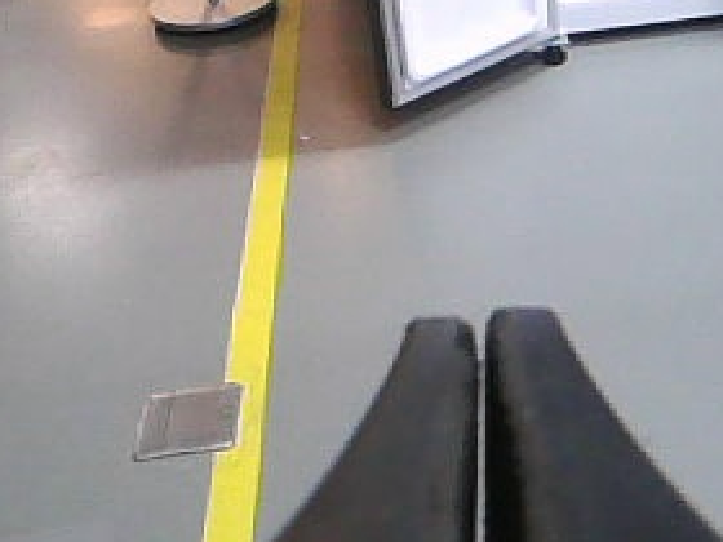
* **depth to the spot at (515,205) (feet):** 6.1
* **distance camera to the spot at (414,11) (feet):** 6.5
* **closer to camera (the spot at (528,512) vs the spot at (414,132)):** spot at (528,512)
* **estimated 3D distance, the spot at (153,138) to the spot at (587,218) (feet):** 2.6
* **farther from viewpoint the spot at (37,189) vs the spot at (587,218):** spot at (37,189)
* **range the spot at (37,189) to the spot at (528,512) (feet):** 6.9
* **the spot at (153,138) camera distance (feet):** 7.3
